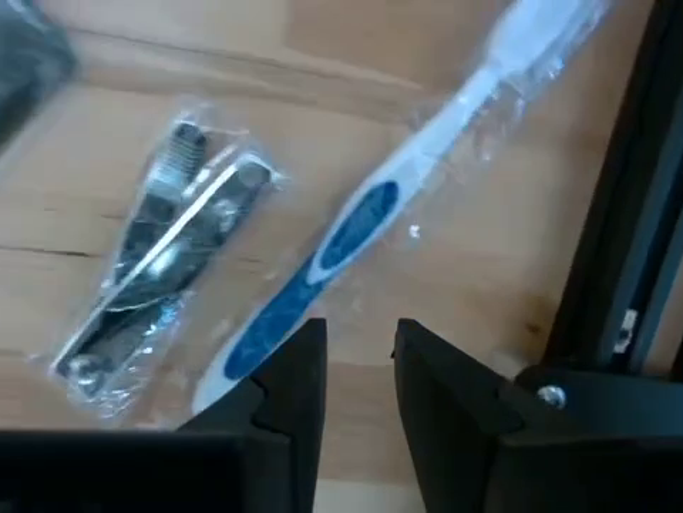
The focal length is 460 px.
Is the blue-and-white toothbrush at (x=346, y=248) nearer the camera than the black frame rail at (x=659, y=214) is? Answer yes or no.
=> Yes.
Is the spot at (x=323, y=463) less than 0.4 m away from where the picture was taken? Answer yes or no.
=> Yes.
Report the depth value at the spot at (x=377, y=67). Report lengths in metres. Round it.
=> 0.13 m.
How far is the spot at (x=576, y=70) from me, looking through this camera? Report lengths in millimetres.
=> 141 mm.
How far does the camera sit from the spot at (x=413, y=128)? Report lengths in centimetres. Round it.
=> 13 cm.
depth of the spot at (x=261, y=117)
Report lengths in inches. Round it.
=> 5 in.
